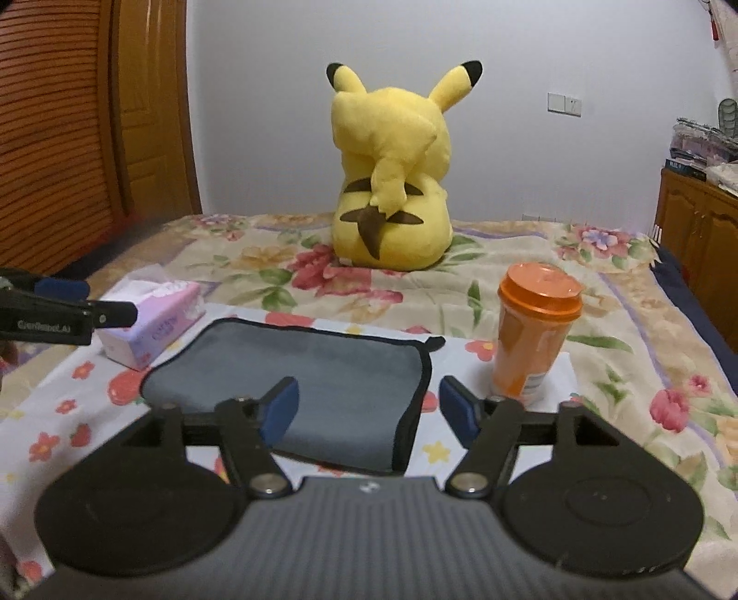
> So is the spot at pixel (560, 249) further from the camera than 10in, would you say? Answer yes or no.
Yes
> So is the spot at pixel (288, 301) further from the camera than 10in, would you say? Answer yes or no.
Yes
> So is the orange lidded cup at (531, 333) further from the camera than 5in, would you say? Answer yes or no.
Yes
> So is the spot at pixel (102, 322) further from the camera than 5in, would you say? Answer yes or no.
Yes
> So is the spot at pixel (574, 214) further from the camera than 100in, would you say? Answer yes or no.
No
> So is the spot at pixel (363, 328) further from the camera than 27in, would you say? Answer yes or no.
No
